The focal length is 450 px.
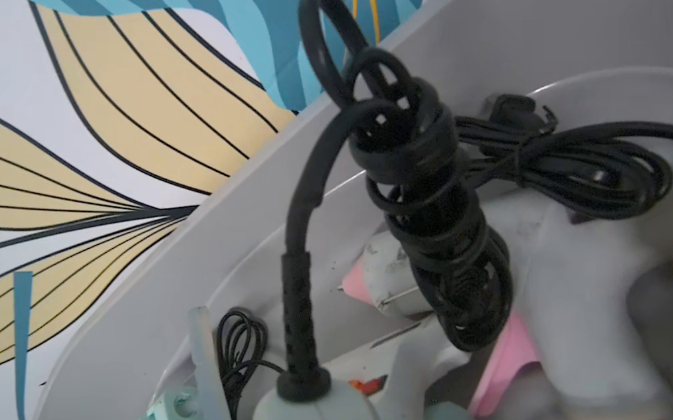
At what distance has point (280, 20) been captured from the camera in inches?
8.46

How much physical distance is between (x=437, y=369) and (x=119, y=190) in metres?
0.192

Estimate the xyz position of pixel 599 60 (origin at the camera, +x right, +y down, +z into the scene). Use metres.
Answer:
(0.115, -0.061, 0.197)

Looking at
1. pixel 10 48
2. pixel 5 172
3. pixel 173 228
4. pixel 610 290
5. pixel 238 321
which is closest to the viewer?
pixel 610 290

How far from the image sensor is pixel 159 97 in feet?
0.735

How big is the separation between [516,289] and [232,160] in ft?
0.544

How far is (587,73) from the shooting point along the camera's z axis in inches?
8.01

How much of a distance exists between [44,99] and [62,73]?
0.052 feet

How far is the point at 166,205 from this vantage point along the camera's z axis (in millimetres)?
270

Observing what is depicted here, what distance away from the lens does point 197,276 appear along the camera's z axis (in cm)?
28.8

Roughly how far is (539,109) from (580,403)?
0.125m

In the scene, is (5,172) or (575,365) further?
(5,172)

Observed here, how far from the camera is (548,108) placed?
0.216 metres

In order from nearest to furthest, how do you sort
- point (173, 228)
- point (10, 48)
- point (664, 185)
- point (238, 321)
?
point (664, 185), point (10, 48), point (173, 228), point (238, 321)

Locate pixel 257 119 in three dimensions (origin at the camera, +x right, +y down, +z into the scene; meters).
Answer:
(-0.043, -0.046, 0.248)

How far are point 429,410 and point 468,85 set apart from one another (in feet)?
0.448

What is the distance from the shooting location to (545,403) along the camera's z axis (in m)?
0.174

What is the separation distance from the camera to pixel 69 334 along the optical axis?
0.321 m

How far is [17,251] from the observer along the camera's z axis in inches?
10.26

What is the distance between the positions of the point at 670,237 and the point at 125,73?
0.763ft

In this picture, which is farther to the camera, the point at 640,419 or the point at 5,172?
the point at 5,172

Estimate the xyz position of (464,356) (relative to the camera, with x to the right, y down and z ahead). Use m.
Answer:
(0.054, 0.058, 0.188)

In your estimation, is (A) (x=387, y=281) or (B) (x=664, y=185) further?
(A) (x=387, y=281)
